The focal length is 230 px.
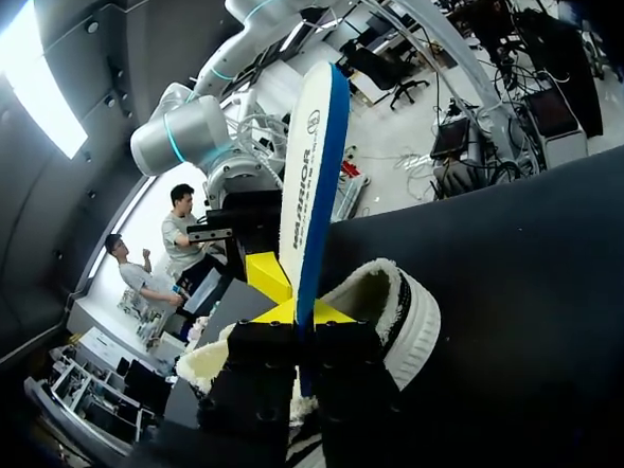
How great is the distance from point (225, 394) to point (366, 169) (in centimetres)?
238.4

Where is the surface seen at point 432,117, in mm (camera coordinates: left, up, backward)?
(-1202, 1127, -1751)

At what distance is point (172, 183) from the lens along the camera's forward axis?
3752 mm

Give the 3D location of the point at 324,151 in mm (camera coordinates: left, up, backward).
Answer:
(-5, 28, -74)

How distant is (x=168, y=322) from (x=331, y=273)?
4446mm

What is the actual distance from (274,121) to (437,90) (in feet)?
6.494

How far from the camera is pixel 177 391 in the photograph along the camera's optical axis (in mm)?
449

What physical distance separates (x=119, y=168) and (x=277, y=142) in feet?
11.776

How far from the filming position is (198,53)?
2563 mm

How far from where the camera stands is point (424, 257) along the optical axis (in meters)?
0.173

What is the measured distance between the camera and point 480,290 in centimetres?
11.5

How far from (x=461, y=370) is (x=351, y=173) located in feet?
7.026

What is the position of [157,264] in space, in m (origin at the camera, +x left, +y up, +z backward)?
(2.990, -0.635, -3.584)

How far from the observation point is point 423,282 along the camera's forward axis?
161 mm

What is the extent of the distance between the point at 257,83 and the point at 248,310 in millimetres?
5672

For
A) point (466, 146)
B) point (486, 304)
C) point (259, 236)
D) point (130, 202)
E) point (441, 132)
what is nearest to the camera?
point (486, 304)

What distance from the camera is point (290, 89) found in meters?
4.618

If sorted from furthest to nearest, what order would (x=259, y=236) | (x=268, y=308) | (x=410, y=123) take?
1. (x=410, y=123)
2. (x=268, y=308)
3. (x=259, y=236)

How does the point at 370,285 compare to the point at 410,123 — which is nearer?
the point at 370,285

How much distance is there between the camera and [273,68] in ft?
14.673

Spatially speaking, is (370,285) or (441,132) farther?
(441,132)

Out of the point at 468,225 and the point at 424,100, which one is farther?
the point at 424,100

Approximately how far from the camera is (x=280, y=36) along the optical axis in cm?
36.9
